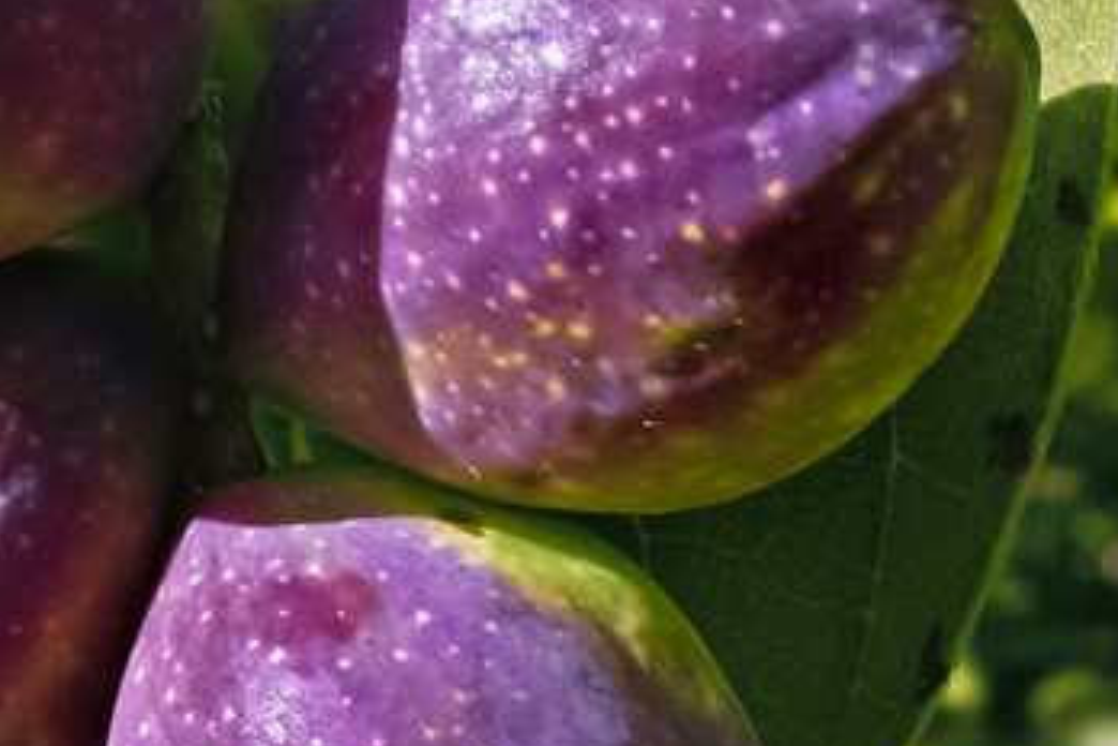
How far is the purple fruit located at (634, 162) from me, looking through this camera?
Estimated at 7.3 in.
